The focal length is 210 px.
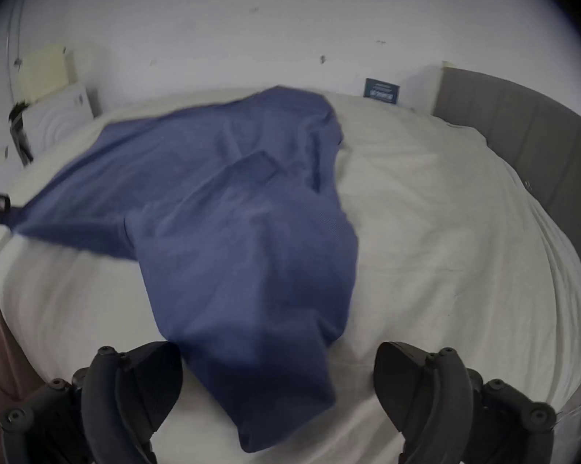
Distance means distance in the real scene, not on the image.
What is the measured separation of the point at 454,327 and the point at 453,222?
124 millimetres

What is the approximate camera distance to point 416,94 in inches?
31.31

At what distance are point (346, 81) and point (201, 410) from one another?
118.3 centimetres

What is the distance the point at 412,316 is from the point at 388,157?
22.8cm

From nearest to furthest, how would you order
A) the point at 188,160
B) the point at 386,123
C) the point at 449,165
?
1. the point at 188,160
2. the point at 449,165
3. the point at 386,123

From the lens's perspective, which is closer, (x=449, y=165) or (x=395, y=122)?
(x=449, y=165)

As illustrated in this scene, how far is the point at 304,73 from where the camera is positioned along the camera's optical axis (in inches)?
33.06

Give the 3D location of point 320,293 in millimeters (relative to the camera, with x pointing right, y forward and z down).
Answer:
(18, 120, 36)

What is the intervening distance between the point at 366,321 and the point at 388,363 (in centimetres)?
3.5

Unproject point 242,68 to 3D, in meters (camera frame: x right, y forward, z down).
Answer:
(-0.230, 0.838, -0.850)

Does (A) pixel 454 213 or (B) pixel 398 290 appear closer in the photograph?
(B) pixel 398 290

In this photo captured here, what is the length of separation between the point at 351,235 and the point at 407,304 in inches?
2.55

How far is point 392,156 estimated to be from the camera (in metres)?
0.271

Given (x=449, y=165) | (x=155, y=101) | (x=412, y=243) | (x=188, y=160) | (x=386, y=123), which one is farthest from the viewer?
(x=155, y=101)

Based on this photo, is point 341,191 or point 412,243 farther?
point 341,191

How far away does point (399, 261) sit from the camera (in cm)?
14.9

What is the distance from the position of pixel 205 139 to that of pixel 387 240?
20.9cm

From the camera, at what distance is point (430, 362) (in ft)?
0.192

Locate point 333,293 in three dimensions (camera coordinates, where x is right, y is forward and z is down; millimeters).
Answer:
(27, 122, 37)

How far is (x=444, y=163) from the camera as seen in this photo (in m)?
0.286

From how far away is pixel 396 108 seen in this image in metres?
0.633

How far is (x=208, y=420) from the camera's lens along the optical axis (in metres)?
0.074

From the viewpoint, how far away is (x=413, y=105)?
84.2 centimetres
